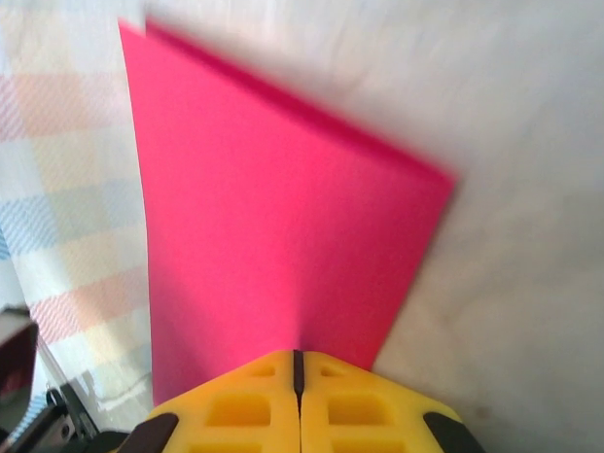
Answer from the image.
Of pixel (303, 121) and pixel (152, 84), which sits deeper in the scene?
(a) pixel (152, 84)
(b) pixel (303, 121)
(a) pixel (152, 84)
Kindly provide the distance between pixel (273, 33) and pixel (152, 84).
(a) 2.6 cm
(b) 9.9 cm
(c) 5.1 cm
(c) 5.1 cm
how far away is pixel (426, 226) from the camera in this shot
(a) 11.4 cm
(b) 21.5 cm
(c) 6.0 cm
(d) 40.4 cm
(c) 6.0 cm
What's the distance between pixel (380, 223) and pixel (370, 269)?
1.0 cm
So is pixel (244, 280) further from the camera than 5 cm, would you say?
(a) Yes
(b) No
(a) Yes
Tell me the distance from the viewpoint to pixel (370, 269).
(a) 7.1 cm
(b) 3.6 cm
(a) 7.1 cm
